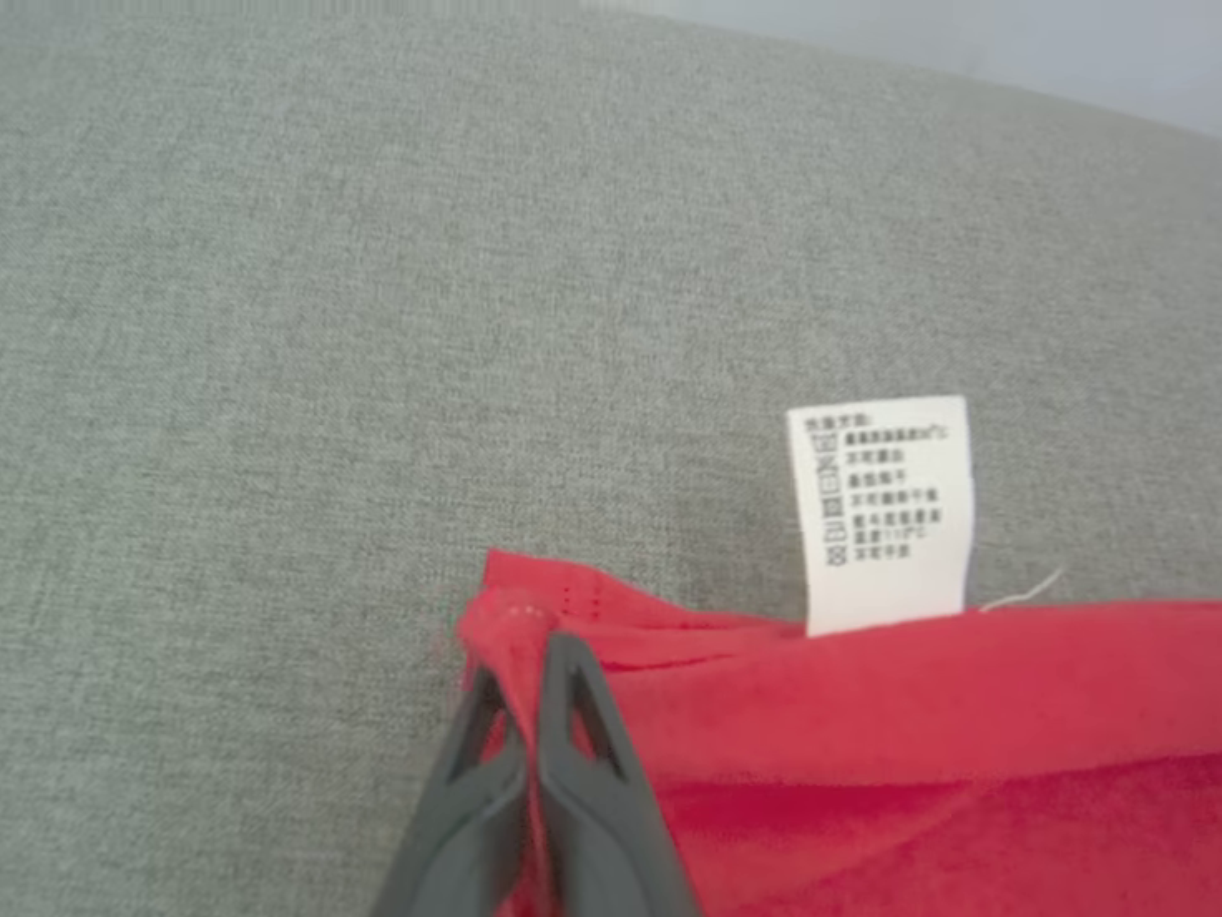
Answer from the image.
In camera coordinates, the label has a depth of 11 cm.
